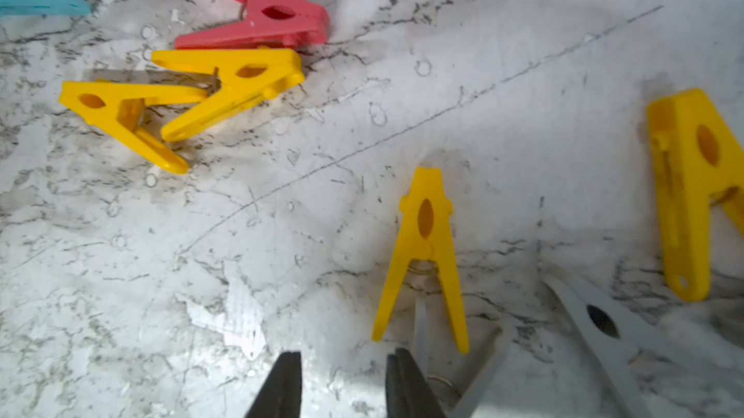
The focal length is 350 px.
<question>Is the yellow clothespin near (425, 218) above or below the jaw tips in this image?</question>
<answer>above</answer>
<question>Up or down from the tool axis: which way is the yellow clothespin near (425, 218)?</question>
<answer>up</answer>
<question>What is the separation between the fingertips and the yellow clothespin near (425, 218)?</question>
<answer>4.8 cm</answer>
